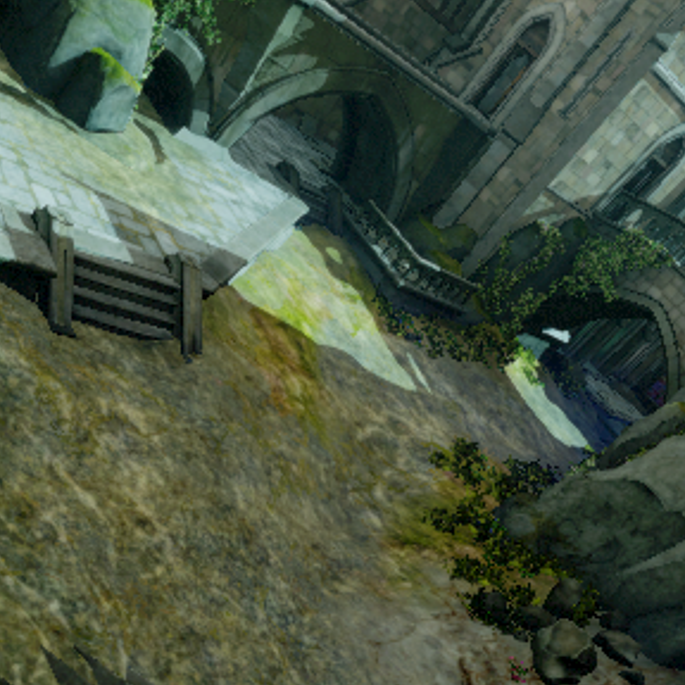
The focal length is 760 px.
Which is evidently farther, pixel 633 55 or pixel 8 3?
pixel 633 55

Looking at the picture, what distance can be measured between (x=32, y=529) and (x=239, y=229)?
42.6 ft

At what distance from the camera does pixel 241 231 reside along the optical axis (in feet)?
69.3

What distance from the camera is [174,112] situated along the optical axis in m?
24.7

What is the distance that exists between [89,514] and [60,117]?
12.1 metres

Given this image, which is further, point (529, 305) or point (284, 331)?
point (529, 305)

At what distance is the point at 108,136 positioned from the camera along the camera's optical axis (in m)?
20.1

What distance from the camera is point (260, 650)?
35.9ft

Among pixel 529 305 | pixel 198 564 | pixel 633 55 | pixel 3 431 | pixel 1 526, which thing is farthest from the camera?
pixel 529 305

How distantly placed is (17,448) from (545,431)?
2271cm

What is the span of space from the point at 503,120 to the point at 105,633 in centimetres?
2693

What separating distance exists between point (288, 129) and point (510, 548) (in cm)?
2297

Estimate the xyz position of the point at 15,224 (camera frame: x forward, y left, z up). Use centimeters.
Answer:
(1381, 592, 205)

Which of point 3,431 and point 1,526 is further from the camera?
point 3,431

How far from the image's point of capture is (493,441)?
2569 cm

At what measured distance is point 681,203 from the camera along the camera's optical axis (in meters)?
37.3

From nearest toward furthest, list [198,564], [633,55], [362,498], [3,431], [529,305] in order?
[3,431] < [198,564] < [362,498] < [633,55] < [529,305]

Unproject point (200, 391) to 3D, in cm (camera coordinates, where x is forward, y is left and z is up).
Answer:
(1510, 286, -103)

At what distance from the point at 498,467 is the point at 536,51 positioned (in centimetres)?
1623

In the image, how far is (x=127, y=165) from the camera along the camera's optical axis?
19.7 metres

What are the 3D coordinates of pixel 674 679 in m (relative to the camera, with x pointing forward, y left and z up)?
(13.70, -6.03, -6.17)

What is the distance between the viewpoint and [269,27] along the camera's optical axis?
23379 mm

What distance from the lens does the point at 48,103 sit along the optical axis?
19.4m
